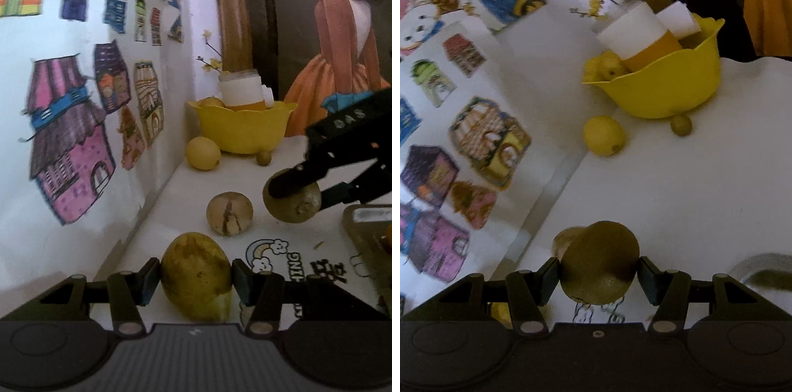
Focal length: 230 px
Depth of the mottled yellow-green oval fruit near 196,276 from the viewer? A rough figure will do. 13 cm.
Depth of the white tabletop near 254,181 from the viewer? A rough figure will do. 33 cm.
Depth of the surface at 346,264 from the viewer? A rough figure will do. 18 cm.
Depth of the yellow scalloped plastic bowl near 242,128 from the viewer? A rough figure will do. 37 cm.
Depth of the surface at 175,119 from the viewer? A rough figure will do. 35 cm.
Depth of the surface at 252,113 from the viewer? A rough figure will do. 34 cm.
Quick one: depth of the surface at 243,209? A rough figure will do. 22 cm.
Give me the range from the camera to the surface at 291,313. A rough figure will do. 15 cm.
